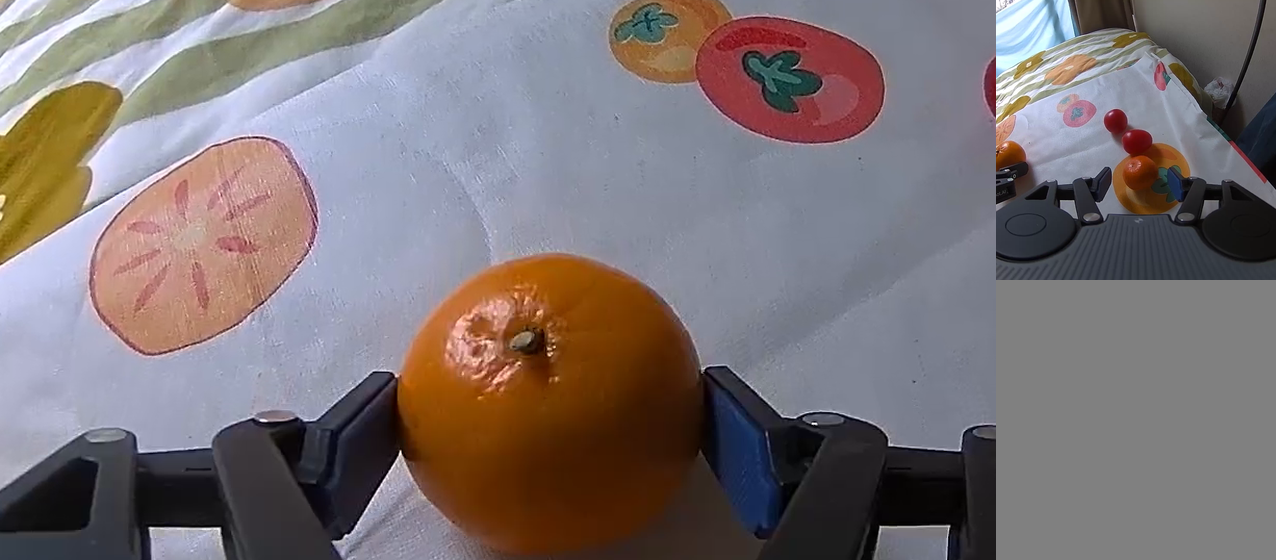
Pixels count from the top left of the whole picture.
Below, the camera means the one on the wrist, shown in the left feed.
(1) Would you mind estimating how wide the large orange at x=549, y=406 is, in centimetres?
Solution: 5.3 centimetres
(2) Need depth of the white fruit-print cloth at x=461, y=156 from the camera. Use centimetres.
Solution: 22.9 centimetres
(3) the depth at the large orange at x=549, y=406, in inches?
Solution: 4.7 inches
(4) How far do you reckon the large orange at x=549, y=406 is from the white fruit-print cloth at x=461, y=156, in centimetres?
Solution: 12.1 centimetres
